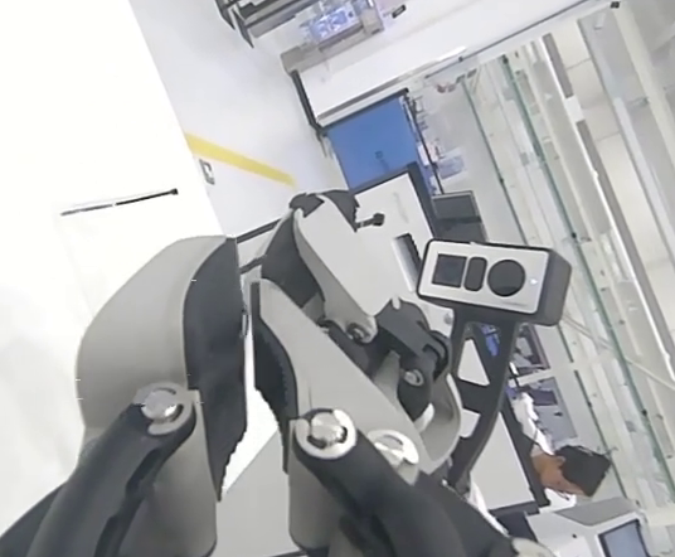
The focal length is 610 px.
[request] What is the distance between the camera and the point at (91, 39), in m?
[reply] 0.459m
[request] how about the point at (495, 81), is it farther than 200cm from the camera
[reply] Yes
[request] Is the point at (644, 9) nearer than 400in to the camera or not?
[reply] Yes
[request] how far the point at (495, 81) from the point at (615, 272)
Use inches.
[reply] 73.2in
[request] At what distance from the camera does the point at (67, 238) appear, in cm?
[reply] 33.5cm
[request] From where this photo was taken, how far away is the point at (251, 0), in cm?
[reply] 353.5cm
